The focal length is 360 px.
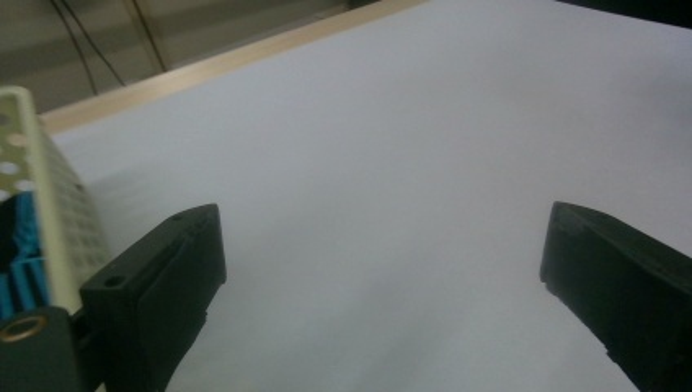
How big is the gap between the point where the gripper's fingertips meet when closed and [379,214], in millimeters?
132

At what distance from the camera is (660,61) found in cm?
37.7

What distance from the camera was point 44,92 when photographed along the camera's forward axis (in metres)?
1.126

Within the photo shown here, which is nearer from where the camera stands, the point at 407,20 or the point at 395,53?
the point at 395,53

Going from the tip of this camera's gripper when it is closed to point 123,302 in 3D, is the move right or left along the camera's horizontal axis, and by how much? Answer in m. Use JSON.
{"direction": "left", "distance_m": 0.047}

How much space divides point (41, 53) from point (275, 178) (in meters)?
1.262

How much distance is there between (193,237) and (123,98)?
419mm

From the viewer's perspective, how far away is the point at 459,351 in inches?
7.00

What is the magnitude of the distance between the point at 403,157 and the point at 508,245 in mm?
105

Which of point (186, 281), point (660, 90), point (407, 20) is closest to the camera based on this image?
point (186, 281)

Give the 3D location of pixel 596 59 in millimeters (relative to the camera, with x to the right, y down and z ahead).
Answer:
(274, -150, 385)

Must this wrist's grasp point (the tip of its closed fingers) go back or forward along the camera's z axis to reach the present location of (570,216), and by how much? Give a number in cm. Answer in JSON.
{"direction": "back", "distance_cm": 3.1}

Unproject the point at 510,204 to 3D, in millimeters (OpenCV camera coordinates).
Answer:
(113, 6, 245)

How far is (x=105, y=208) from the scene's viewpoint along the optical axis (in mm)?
260

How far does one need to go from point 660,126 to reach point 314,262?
1.031 ft

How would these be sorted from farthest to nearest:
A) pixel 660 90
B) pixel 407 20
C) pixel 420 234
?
1. pixel 407 20
2. pixel 660 90
3. pixel 420 234

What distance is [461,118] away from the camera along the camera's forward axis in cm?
31.9

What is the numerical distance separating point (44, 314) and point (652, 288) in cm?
10.4

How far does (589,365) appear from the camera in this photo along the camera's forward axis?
171mm

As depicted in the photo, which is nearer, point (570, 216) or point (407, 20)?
point (570, 216)

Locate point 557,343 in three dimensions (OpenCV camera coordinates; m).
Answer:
(0.107, 0.075, 0.179)

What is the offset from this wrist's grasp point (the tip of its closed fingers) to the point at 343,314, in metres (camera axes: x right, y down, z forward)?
(-0.011, 0.057, 0.081)

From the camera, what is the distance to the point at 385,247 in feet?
0.737

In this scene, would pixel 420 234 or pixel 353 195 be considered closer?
pixel 420 234

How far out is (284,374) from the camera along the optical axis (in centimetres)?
17.4

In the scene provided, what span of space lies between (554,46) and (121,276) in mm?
490

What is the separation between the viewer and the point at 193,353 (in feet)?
0.599
